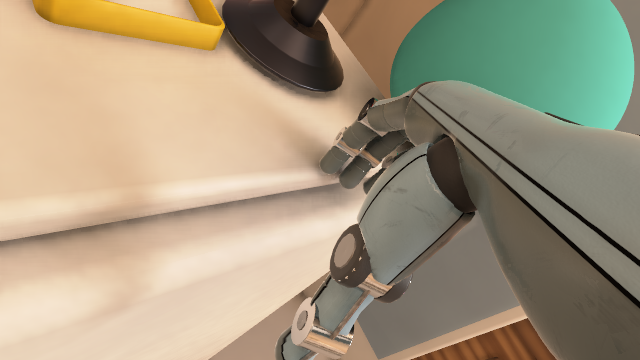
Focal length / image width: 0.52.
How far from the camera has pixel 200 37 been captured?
24.7 centimetres

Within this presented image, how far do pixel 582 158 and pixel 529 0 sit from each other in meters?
0.238

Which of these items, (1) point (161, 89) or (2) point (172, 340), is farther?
(2) point (172, 340)

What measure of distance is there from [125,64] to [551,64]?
27.2 centimetres

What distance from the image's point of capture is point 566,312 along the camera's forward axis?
0.057 m

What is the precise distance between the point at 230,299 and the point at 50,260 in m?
0.163

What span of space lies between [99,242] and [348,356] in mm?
989

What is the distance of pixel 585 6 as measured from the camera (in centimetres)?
23.1

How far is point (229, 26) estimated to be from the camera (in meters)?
0.275

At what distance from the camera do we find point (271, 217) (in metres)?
0.231

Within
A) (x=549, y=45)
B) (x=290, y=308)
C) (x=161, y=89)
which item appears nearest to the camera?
(x=161, y=89)

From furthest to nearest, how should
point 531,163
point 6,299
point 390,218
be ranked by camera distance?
point 6,299 → point 390,218 → point 531,163

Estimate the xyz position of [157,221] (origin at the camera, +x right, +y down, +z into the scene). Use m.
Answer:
(-0.088, 0.022, 0.186)

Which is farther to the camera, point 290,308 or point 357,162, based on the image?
point 290,308

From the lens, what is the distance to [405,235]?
10.8cm

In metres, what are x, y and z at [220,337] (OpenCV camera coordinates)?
(-0.147, 0.233, 0.508)

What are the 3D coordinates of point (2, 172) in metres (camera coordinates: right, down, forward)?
(-0.125, -0.003, 0.136)

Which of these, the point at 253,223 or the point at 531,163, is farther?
the point at 253,223

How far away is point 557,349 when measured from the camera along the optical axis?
6.1cm

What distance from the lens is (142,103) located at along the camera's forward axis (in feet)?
0.639

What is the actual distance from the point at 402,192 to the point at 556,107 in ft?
0.630

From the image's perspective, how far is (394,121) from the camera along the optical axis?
172 millimetres

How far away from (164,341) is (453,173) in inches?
12.20
